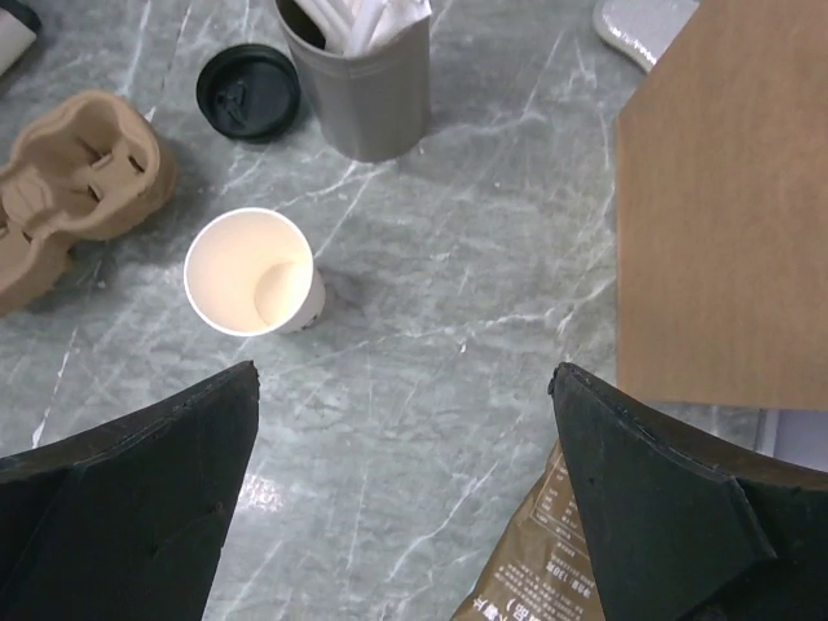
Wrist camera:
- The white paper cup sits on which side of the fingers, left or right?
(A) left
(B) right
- A
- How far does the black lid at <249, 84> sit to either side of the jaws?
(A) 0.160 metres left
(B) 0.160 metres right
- A
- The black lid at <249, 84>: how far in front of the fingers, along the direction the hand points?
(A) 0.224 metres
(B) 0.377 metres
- B
